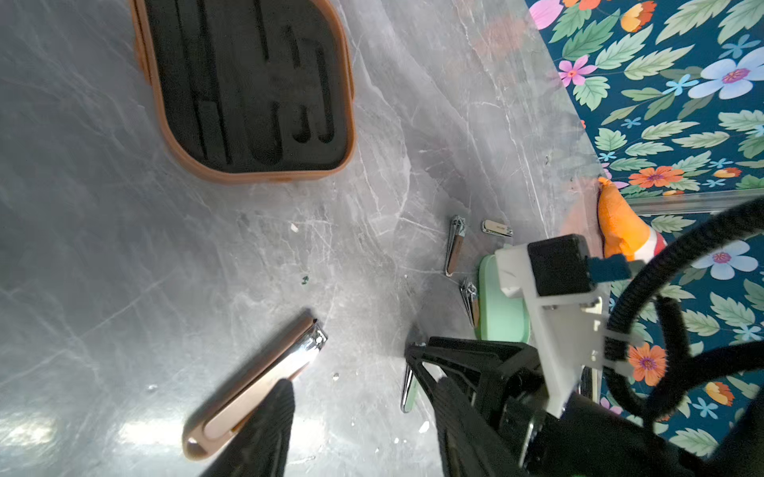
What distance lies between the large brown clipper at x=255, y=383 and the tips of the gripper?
8.6 centimetres

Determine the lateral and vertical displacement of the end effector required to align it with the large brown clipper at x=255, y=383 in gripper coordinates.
6.3 centimetres to the left, 4.6 centimetres down

